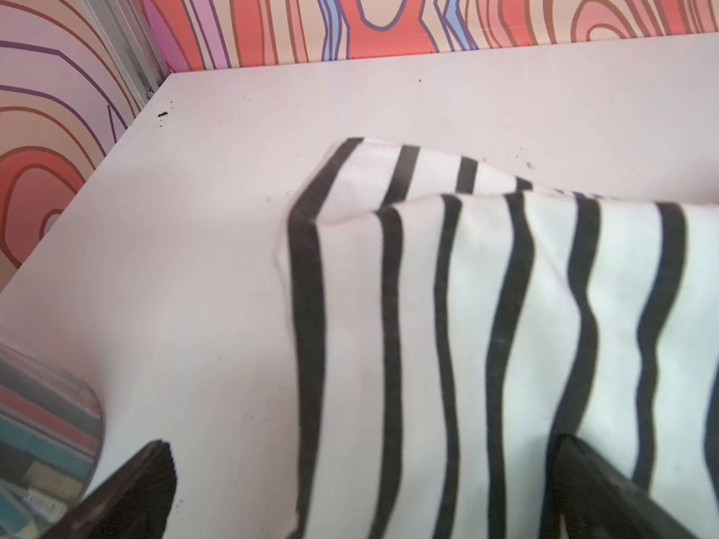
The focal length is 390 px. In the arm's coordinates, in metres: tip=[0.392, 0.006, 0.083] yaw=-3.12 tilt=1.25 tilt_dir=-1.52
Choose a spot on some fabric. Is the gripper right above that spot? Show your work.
Fabric: at (714, 315)
Where the gripper would land: (379, 533)
Error right in the picture: about 0.084 m
Error up in the picture: about 0.022 m
Picture right, in the arm's axes = (cos(yaw), sin(yaw)) = (cos(-3.12), sin(-3.12)) = (-1.000, -0.022)
Picture up, in the arm's axes = (-sin(yaw), cos(yaw)) = (0.022, -1.000)
Move = error right * picture right + error up * picture up = 0.084 * (-1.000, -0.022) + 0.022 * (0.022, -1.000) = (-0.084, -0.024) m
Target = tip + move = (0.392, 0.006) + (-0.084, -0.024) = (0.308, -0.018) m
Length of the move = sqrt((-0.084)^2 + (-0.024)^2) = 0.087 m
Lined up (within 0.02 m)? 0.087 >= 0.02, so no
